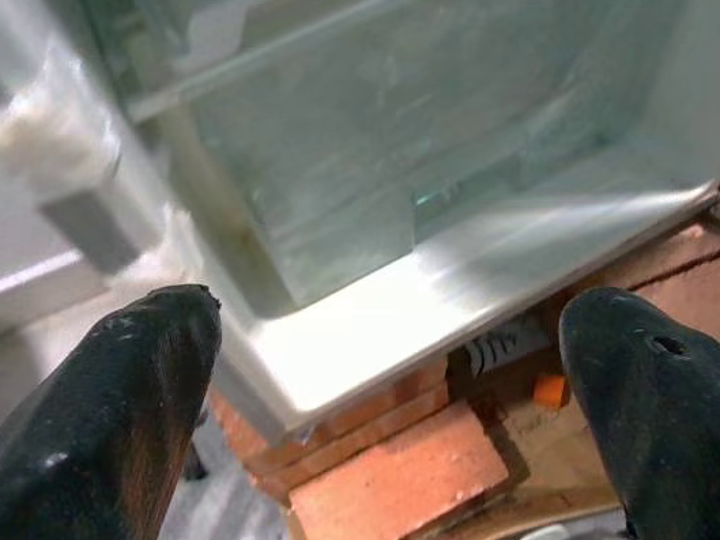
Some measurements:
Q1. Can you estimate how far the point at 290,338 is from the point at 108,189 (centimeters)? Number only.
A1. 26.2

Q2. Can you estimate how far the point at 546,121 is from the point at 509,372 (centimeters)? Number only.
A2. 31.4

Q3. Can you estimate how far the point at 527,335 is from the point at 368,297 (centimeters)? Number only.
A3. 29.4

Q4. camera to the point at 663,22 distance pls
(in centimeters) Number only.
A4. 43.2

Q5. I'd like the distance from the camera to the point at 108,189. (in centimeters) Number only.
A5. 20.2

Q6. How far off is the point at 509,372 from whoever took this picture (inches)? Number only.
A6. 25.7

